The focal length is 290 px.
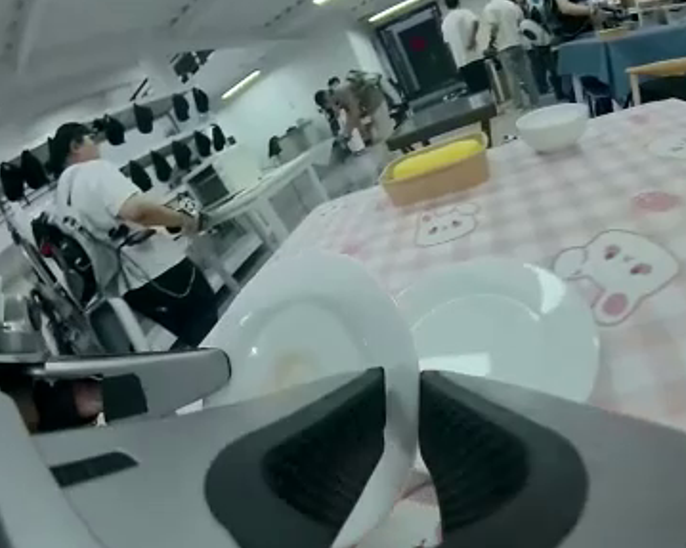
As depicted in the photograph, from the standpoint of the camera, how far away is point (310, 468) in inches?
3.00

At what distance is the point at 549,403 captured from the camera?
0.068m

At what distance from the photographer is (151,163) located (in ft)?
8.047

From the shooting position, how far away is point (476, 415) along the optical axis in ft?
0.238

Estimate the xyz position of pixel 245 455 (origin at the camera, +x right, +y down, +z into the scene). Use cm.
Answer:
(-2.3, 4.2, 6.3)

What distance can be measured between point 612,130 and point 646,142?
7.4cm

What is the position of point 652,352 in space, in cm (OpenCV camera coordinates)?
(16.2, 5.0, 10.2)

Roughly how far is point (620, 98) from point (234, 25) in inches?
206.12

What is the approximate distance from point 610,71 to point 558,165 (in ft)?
4.781

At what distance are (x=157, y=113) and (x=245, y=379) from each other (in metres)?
3.407

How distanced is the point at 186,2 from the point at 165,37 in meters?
0.552

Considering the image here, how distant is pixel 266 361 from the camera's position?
0.532 ft

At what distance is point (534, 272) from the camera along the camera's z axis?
0.179 metres

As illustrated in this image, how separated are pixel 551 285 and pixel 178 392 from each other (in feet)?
0.766

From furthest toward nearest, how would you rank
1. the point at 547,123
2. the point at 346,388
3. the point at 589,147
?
1. the point at 547,123
2. the point at 589,147
3. the point at 346,388

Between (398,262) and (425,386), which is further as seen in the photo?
(398,262)

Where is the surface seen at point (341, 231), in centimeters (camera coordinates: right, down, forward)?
(-0.4, -6.5, 45.3)

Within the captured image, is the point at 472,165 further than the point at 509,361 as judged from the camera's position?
Yes

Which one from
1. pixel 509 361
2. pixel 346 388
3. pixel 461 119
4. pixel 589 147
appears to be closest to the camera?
pixel 346 388

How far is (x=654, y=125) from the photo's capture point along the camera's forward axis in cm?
22.0

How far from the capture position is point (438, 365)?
182 mm

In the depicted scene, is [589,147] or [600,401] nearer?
[600,401]

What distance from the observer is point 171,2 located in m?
2.441
